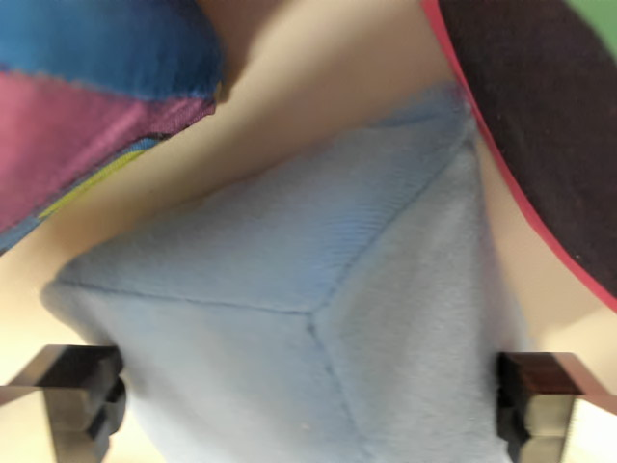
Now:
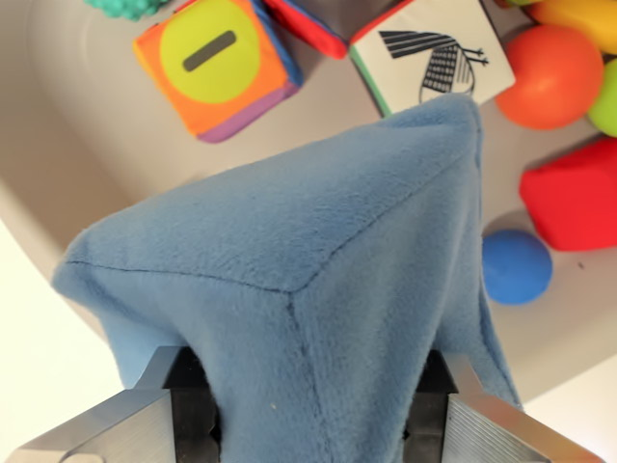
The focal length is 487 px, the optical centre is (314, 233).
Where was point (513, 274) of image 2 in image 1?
out of view
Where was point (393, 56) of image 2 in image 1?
out of view
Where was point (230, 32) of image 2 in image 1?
out of view
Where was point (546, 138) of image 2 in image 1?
out of view
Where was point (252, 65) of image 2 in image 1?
out of view
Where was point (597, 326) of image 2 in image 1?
out of view
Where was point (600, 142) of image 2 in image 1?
out of view
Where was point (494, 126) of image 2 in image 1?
out of view
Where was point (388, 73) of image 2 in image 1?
out of view
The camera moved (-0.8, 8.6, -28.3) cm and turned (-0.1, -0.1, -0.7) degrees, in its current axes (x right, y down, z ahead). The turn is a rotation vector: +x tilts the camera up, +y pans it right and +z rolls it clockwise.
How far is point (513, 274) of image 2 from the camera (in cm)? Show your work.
In image 1: out of view, so can't triangulate
Estimated depth ≈ 38.1 cm
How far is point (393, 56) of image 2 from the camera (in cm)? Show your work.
In image 1: out of view, so can't triangulate
Estimated depth ≈ 31.1 cm
